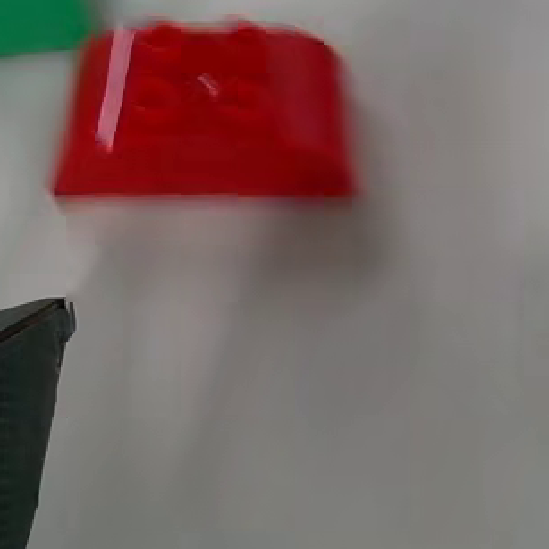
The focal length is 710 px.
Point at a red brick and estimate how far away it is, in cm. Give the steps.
Pixel: (206, 109)
Endpoints: (70, 110), (346, 110)
Apparent span = 346 − 70 = 276 px
Physical span ≈ 5.6 cm
Distance = focal length × physical span / apparent span = 710 × 5.6 / 276 = 14.4 cm
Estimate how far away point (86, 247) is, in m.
0.144
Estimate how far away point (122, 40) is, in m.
0.144
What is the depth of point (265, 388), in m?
0.130
